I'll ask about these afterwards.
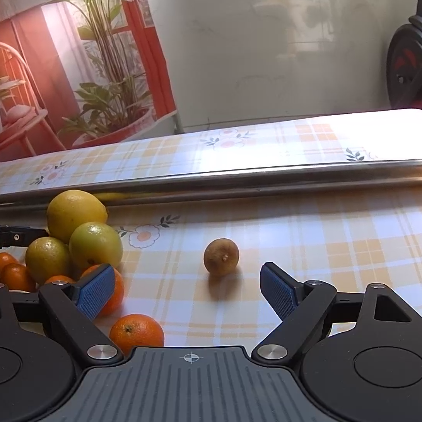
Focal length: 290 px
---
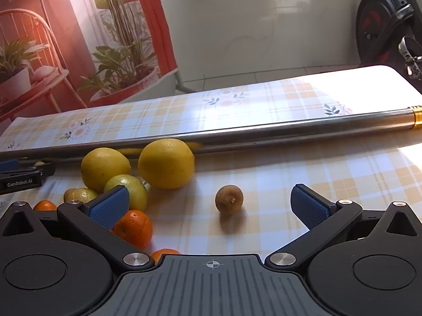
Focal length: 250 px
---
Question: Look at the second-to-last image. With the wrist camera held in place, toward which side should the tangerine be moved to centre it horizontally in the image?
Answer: right

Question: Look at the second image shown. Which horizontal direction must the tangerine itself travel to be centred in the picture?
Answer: right

